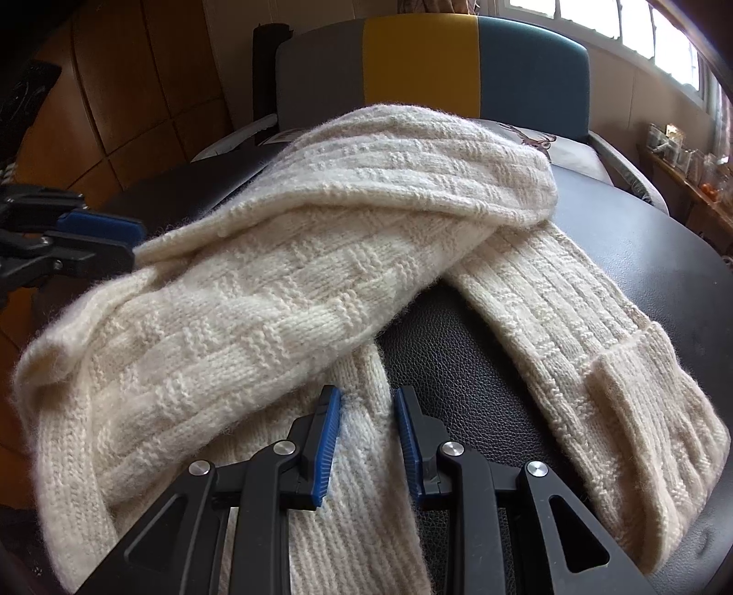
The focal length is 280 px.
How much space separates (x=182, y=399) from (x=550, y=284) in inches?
8.56

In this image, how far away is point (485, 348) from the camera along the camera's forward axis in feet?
0.483

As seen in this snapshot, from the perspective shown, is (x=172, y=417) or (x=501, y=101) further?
(x=501, y=101)

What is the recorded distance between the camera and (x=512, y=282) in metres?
0.162

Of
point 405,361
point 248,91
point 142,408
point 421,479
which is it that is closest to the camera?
point 421,479

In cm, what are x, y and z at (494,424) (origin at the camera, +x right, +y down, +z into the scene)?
(6.4, 5.1, 12.4)

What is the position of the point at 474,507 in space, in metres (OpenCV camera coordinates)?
(0.027, 0.046, 0.055)

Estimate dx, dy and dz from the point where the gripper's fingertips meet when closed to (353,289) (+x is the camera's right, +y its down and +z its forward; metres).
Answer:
(-0.006, -0.050, -0.007)

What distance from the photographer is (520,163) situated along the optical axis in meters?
0.159

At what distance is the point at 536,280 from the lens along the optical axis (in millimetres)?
161

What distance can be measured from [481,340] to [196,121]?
1.666 m

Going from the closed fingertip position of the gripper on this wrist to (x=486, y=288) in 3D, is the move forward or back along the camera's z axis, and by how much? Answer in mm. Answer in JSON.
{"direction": "forward", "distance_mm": 34}

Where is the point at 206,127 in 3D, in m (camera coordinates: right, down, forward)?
(-0.864, -1.062, 1.086)

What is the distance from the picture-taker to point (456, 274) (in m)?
0.171

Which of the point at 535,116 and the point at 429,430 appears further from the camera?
the point at 535,116

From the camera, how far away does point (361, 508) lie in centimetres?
9.6

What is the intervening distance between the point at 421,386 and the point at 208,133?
5.566 ft

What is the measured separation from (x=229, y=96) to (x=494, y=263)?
1.779 meters

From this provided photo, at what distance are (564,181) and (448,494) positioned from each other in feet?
1.420

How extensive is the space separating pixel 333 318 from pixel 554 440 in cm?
12.6

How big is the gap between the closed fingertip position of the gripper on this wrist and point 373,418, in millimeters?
13

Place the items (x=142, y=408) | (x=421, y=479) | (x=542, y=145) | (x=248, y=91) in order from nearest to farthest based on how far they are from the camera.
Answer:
(x=421, y=479), (x=142, y=408), (x=542, y=145), (x=248, y=91)

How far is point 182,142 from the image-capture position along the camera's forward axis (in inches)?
38.78

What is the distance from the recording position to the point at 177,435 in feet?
0.322

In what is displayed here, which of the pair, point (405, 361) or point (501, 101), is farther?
point (501, 101)

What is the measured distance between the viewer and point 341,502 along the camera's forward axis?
0.097 metres

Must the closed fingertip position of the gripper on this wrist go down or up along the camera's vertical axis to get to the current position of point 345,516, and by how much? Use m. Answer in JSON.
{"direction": "down", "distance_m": 0.041}
